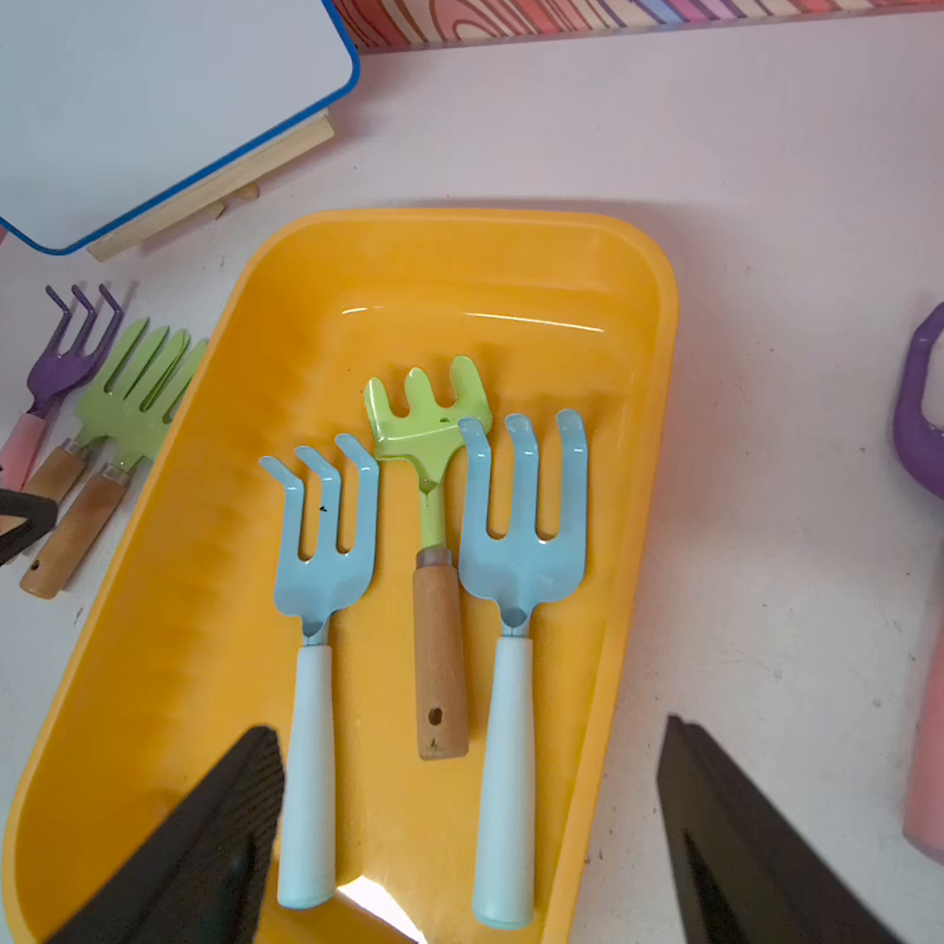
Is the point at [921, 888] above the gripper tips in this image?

No.

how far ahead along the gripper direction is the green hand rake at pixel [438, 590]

The green hand rake at pixel [438, 590]: 15.6 cm.

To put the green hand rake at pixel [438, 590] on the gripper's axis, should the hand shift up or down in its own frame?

You'd move down.

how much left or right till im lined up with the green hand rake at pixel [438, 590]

Roughly 2.3 cm to the left.

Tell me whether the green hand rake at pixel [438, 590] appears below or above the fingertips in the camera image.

In the camera image, the green hand rake at pixel [438, 590] is above the fingertips.

